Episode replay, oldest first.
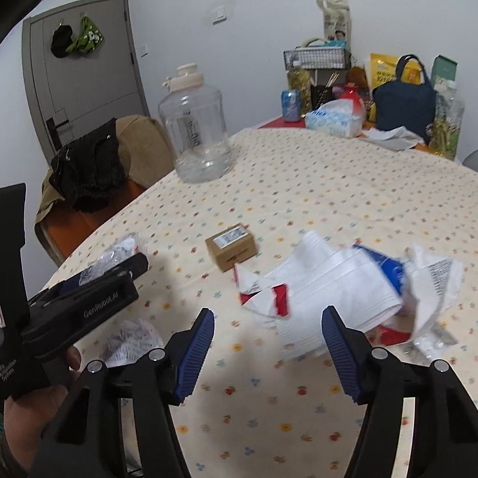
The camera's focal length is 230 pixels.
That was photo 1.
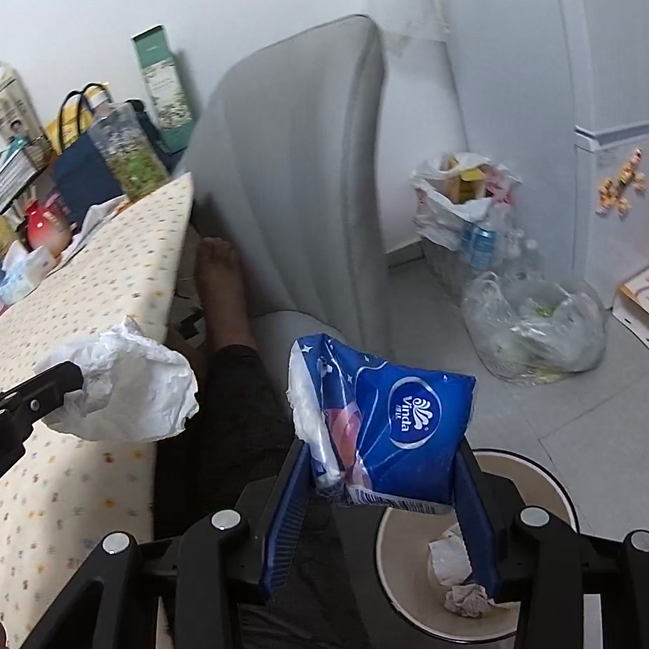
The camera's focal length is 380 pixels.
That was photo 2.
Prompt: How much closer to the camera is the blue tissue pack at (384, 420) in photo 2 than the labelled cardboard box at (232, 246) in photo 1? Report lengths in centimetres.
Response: 10.9 cm

